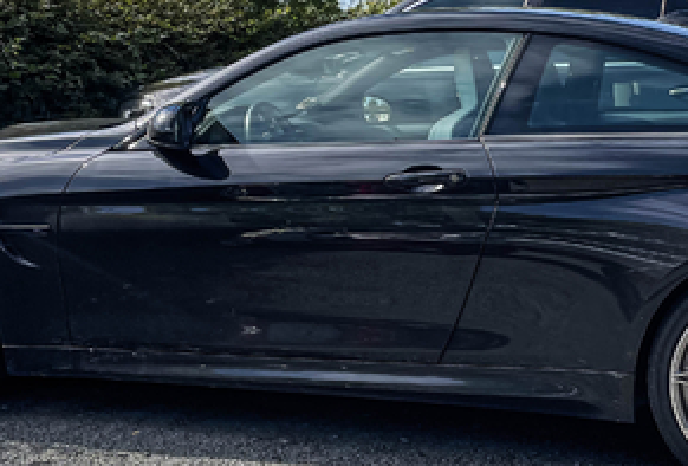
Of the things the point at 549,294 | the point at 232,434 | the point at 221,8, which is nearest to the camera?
the point at 549,294

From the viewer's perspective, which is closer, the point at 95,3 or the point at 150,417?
the point at 150,417

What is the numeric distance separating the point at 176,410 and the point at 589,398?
163 cm

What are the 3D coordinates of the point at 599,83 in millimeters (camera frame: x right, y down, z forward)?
(832, -485, 3509)

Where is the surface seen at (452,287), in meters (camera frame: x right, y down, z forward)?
(0.34, 0.17, 3.48)

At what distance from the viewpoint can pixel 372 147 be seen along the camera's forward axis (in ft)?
11.9

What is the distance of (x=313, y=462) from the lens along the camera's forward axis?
12.1 feet

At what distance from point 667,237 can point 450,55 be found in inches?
39.1

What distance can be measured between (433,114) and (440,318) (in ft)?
2.24

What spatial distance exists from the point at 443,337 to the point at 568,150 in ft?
2.35

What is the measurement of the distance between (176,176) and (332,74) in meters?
0.64

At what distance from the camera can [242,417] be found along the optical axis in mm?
4148

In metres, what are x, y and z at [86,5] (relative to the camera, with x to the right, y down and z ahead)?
(-1.90, -1.69, 8.30)

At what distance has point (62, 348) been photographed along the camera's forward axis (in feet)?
13.2

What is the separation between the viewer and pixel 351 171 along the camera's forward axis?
359 cm

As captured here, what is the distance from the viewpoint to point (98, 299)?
13.0 feet

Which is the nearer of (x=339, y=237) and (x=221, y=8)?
(x=339, y=237)

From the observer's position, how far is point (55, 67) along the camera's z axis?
7.59m

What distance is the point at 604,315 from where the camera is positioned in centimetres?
332

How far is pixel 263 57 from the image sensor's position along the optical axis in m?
3.87

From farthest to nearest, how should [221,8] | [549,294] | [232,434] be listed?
[221,8] → [232,434] → [549,294]

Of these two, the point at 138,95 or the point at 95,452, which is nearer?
the point at 95,452

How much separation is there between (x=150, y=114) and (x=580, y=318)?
5.58 ft
